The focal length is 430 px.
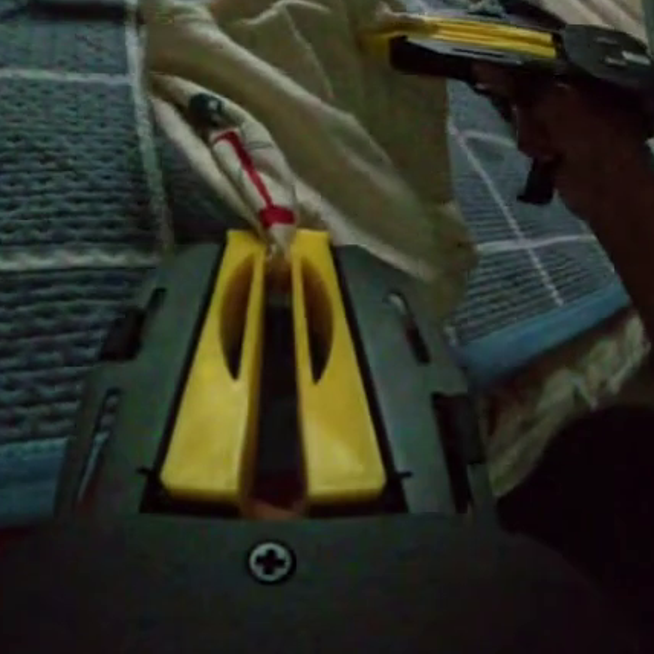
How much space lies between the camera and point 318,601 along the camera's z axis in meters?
0.051

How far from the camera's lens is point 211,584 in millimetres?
51

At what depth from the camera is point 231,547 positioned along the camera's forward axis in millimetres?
55

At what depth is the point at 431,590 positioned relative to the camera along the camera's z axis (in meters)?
0.053

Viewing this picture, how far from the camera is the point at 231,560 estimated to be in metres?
0.054

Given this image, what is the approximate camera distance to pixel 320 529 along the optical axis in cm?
5.8

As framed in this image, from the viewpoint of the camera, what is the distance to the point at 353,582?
54 millimetres

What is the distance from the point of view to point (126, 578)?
0.050 m
